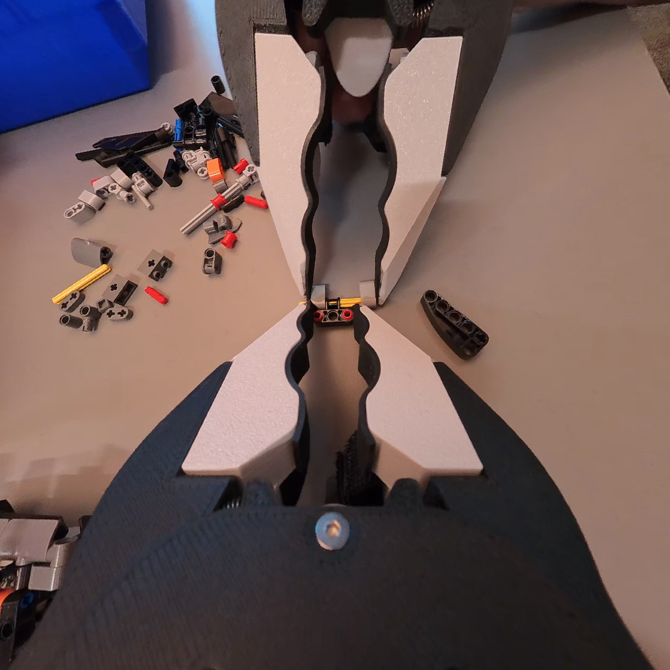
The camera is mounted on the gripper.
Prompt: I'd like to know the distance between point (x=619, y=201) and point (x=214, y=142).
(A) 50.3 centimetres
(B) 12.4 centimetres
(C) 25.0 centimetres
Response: C

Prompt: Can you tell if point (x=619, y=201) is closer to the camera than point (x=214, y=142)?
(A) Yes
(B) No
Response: A

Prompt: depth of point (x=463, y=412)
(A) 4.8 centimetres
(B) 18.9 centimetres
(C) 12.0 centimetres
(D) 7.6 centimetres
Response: D

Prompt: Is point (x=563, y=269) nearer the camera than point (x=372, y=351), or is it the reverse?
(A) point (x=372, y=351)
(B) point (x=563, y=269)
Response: A

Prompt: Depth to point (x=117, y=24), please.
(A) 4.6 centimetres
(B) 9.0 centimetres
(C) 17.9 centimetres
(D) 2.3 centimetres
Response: C

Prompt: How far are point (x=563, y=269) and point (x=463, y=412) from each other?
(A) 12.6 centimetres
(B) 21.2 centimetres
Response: A

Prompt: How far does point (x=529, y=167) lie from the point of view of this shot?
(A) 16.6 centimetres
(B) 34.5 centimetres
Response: A

